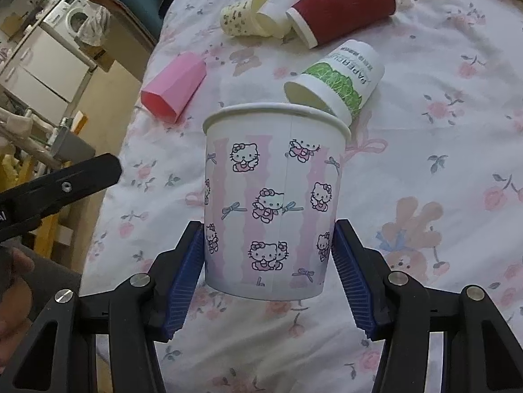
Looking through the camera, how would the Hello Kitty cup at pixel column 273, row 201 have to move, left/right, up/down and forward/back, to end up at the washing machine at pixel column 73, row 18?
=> left: 195.7 cm, up: 140.3 cm and forward: 189.7 cm
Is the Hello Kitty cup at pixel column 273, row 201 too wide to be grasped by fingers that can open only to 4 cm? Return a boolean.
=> true
